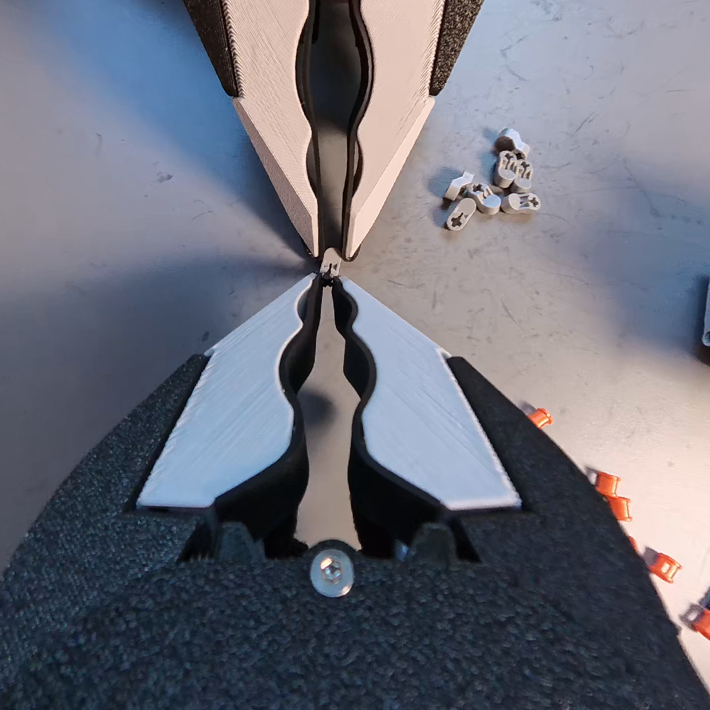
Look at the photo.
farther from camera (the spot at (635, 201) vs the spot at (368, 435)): spot at (635, 201)
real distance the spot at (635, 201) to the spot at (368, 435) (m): 0.18
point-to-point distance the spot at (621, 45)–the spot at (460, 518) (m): 0.24
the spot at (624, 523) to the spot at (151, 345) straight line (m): 0.20
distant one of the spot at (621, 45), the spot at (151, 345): spot at (621, 45)
